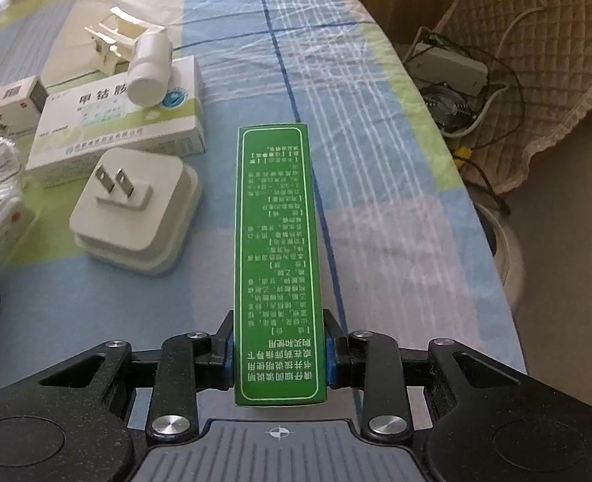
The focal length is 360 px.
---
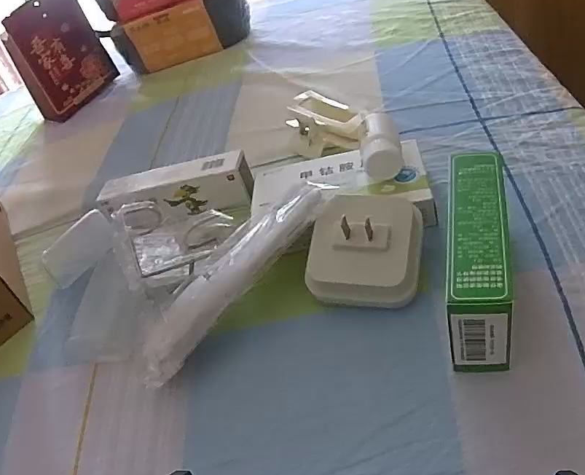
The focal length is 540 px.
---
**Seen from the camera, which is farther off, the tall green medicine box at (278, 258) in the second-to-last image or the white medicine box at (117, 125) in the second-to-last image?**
white medicine box

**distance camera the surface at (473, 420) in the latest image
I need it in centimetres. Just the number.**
25.0

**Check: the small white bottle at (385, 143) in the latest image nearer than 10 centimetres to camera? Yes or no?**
No.

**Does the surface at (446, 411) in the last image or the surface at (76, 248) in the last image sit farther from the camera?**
surface at (76, 248) in the last image

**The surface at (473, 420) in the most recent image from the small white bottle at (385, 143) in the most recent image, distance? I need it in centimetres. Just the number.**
18.6

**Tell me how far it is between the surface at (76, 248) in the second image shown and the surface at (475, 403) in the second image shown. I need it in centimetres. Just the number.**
27.7

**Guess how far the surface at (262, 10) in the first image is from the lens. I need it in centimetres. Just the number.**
28.7

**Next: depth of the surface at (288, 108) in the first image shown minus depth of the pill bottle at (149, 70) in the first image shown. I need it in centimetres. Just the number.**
4.9

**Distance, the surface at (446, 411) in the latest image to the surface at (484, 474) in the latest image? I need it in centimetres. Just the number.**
4.0

